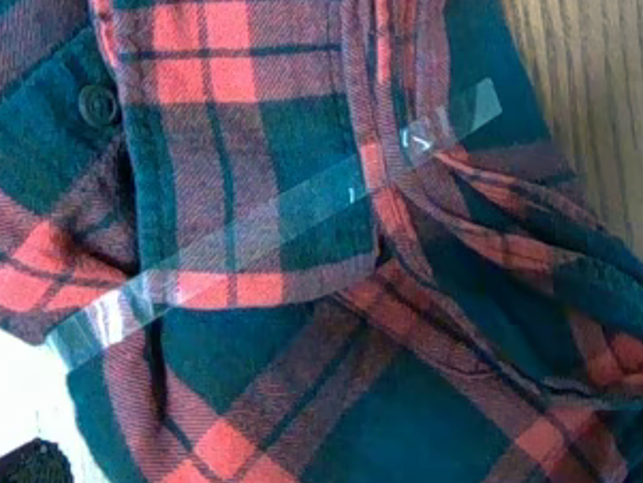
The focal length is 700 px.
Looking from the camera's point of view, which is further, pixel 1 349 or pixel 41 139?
pixel 1 349

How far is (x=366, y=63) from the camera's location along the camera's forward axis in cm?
20.0

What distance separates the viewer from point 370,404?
20.4 cm

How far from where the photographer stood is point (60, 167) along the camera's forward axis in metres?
0.182

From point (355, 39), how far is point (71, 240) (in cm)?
9.4

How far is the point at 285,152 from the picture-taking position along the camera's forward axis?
0.647 ft

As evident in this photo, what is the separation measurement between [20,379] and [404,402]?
0.122 m

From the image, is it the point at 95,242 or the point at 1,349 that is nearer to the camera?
the point at 95,242

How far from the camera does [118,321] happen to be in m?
0.189

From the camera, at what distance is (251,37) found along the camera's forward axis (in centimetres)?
19.2

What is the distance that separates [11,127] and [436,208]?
118 mm

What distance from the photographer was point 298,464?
0.196 metres

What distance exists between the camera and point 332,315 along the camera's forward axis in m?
0.207

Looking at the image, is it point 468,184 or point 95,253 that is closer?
point 95,253

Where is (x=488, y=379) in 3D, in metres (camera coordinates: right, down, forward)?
(0.052, 0.043, 0.214)

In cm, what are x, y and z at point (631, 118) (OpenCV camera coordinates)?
(12.5, -5.0, 26.9)

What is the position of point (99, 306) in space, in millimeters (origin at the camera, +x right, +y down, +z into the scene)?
(-58, 17, 189)

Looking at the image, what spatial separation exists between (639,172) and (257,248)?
167 mm

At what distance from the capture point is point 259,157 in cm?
19.6

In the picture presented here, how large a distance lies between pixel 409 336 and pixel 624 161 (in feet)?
0.414
